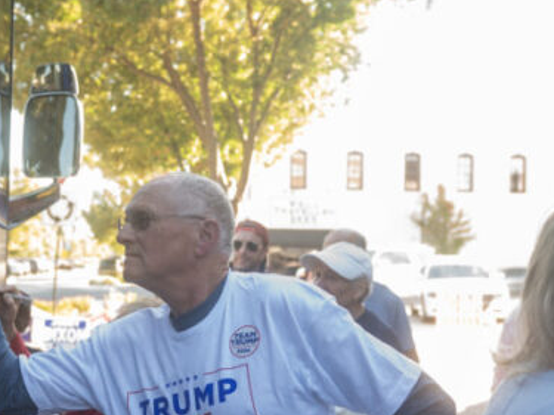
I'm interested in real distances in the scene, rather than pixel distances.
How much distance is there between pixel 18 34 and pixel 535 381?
13629mm

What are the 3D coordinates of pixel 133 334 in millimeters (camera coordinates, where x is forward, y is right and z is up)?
(2710, -432, -384)

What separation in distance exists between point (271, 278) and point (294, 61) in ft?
40.1

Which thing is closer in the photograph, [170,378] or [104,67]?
[170,378]

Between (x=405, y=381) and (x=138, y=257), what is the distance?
84 centimetres

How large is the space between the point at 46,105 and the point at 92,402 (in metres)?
1.68

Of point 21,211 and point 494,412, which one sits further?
point 21,211

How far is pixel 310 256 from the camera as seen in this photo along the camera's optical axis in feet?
17.1

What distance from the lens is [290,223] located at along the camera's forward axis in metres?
41.4

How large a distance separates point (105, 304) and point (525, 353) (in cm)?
1505

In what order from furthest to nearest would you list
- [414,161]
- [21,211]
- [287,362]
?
[414,161]
[21,211]
[287,362]

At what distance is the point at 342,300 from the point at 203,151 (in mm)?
14752

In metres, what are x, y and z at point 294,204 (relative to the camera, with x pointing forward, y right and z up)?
(41.49, 0.75, 0.12)

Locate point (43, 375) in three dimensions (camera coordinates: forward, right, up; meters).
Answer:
(2.64, -0.70, -0.50)

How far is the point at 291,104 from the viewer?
55.3ft

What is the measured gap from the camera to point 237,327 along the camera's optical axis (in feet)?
8.47

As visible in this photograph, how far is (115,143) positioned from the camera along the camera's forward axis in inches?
749

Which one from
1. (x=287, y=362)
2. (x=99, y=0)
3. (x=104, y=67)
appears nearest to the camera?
(x=287, y=362)

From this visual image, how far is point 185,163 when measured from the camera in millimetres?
19132

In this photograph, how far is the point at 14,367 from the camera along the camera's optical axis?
2.58m

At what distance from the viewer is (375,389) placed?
101 inches

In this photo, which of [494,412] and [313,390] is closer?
[494,412]

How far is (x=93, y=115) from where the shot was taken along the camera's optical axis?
18081mm
